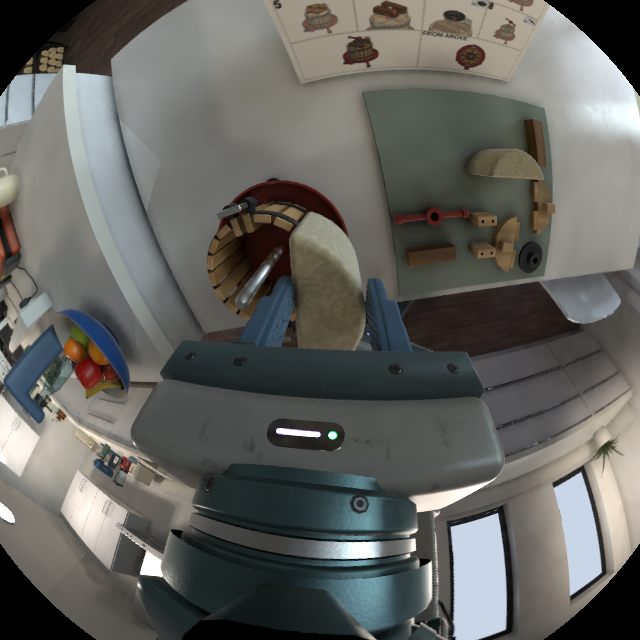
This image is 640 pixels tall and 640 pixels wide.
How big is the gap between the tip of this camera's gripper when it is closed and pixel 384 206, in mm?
319

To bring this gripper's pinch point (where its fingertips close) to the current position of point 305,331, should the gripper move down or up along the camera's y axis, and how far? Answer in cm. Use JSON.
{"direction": "down", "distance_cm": 3.0}

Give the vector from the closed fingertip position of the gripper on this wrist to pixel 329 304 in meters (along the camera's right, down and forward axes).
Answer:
(-0.001, 0.011, -0.008)

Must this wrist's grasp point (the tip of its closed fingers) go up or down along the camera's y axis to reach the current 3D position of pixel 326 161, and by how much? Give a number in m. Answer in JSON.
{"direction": "up", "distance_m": 0.261}

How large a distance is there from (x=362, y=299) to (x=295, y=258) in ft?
0.17

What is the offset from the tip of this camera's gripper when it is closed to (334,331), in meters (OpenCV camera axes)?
(0.003, 0.029, 0.005)

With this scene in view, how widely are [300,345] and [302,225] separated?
89 mm

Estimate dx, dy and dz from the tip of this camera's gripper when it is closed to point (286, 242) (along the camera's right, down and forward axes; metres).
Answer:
(-0.064, -0.109, 0.217)

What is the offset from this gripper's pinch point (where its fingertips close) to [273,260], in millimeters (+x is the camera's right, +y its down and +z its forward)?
(-74, -64, 163)

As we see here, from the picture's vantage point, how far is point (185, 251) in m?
0.47

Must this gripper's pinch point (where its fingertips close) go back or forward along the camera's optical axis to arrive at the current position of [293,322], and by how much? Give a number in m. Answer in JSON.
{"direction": "forward", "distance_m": 0.183}

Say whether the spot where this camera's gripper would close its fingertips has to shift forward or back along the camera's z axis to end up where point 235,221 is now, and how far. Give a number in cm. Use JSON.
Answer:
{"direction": "forward", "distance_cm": 9.0}

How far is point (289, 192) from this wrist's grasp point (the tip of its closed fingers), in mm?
256

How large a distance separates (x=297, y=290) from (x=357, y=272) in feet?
0.16

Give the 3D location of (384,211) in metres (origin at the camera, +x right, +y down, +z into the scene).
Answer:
(0.121, -0.203, 0.398)

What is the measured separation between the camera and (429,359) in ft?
0.24

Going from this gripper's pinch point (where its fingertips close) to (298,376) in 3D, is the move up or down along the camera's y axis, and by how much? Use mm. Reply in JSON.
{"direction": "down", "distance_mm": 38}

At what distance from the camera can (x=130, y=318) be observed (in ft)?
1.31

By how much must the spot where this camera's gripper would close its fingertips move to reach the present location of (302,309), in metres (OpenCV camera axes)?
(-0.019, 0.014, -0.004)

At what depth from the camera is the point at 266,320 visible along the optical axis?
115mm
